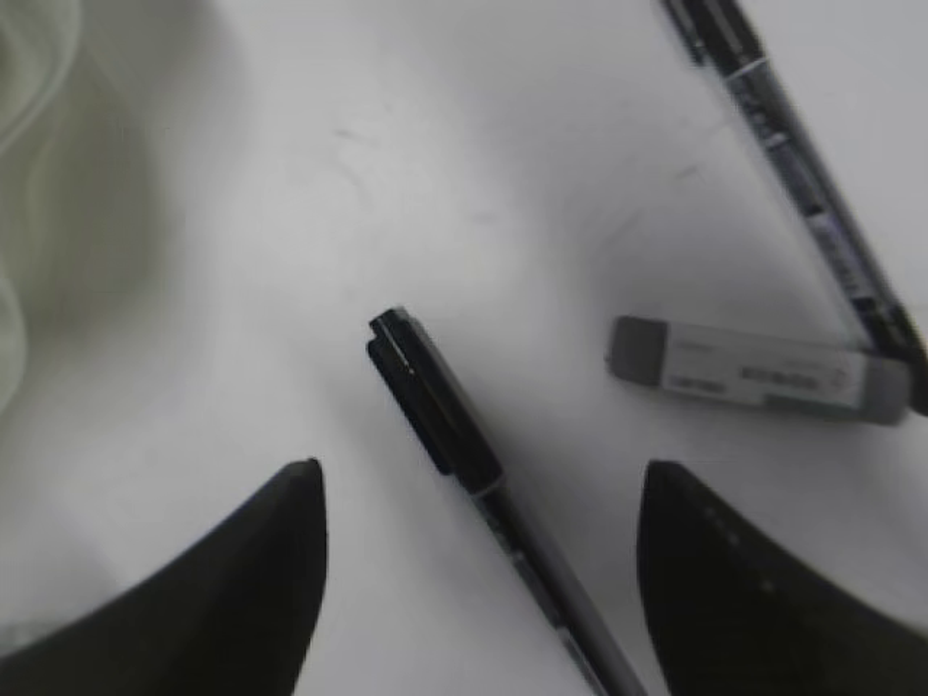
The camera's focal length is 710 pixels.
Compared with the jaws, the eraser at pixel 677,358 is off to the right.
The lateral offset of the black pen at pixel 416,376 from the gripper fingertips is 0.6 in left.
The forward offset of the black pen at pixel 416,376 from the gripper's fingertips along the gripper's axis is 2.2 in.
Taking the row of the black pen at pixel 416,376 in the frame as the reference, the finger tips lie below it.
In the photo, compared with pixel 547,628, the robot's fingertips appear higher.
